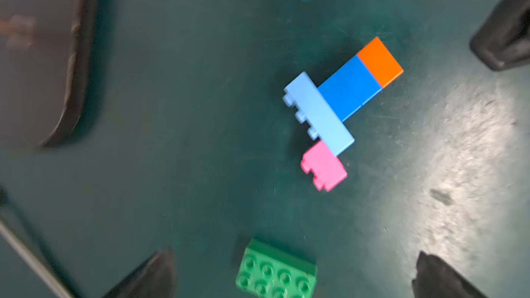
**Tell me if the orange brick at (374, 55) is further right than the fingers.**
yes

**Which way must you shift to be aligned with the small pink brick at (318, 159): left or right?**
Confirmed: right.

**Project the fingertip-to-orange brick at (374, 55) vector onto the approach axis: how long is it in inches?**
I'd say 4.6 in.

**Should the gripper go up or down in the onboard camera view so it's aimed squarely at the orange brick at (374, 55)?**
Needs to go up.

**How far does the arm still need to advance before the fingertips are even with the small pink brick at (318, 159) in inches?**
Close to 3.8 in.

